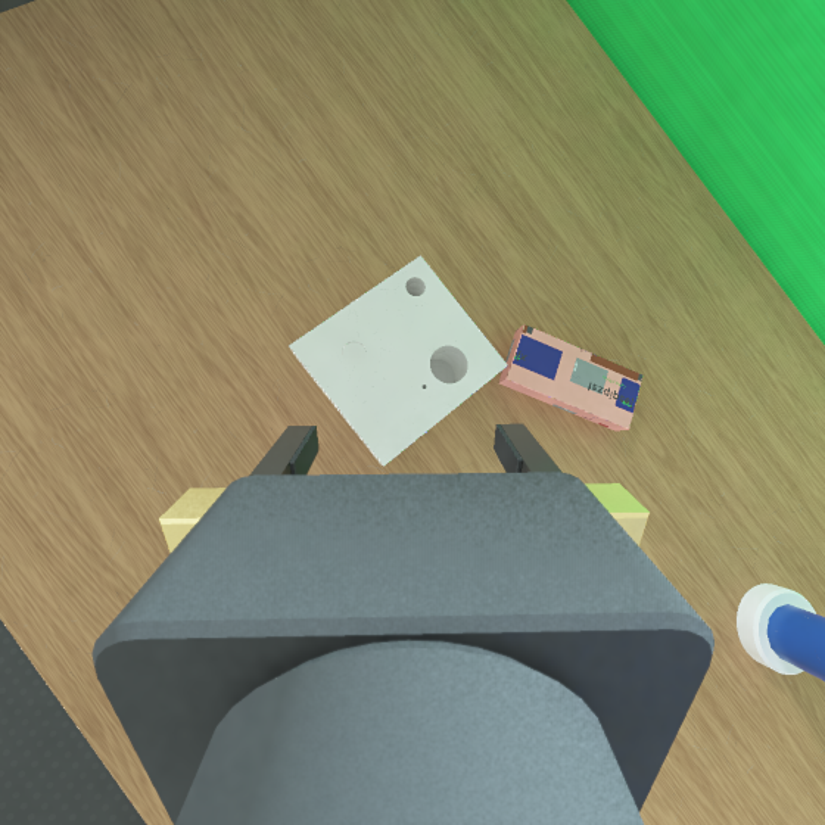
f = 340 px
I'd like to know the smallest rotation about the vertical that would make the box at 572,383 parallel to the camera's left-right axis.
Roughly 20 deg
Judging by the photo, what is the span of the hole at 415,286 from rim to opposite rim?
Roughly 20 mm
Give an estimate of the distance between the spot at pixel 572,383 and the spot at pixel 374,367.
Roughly 219 mm
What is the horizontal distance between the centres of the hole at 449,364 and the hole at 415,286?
Roughly 82 mm
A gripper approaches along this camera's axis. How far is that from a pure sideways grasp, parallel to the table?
Roughly 79 deg
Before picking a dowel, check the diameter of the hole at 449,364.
Roughly 37 mm
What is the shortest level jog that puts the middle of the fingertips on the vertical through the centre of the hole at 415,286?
Roughly 155 mm
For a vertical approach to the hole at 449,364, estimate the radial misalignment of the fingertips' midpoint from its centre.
Roughly 97 mm
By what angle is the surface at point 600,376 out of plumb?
Roughly 90 deg
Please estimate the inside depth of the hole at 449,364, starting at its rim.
Roughly 48 mm
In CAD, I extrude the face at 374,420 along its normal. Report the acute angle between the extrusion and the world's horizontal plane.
Roughly 90 deg
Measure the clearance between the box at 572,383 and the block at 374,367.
Roughly 13 mm
